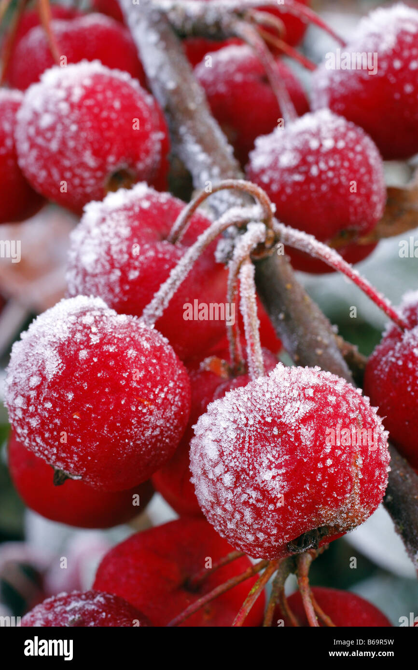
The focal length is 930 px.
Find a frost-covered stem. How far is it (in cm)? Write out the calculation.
Location: (246, 303)
Edge pixels: (249, 226), (251, 379)
Span in pixels = √((251 − 249)² + (379 − 226)²) = 153 px
Physical span ≈ 2.0 cm
Depth = focal length × physical span / span in pixels = 930 × 2.0 / 153 = 12.2 cm
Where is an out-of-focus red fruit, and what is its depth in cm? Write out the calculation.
Location: (171, 571)
Edge pixels: (104, 558), (263, 596)
Span in pixels = √((263 − 104)² + (596 − 558)²) = 163 px
Physical span ≈ 2.5 cm
Depth = focal length × physical span / span in pixels = 930 × 2.5 / 163 = 14.3 cm
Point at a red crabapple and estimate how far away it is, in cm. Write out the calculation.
Location: (288, 460)
Edge pixels: (197, 495), (381, 424)
Span in pixels = √((381 − 197)² + (495 − 424)²) = 197 px
Physical span ≈ 2.3 cm
Depth = focal length × physical span / span in pixels = 930 × 2.3 / 197 = 10.9 cm
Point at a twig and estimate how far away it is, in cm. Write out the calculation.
Location: (218, 592)
Edge pixels: (167, 625), (269, 561)
Span in pixels = √((269 − 167)² + (625 − 561)²) = 120 px
Physical span ≈ 1.6 cm
Depth = focal length × physical span / span in pixels = 930 × 1.6 / 120 = 12.4 cm
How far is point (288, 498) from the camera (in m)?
0.108
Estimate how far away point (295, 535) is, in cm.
11.2
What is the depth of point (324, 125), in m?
0.148
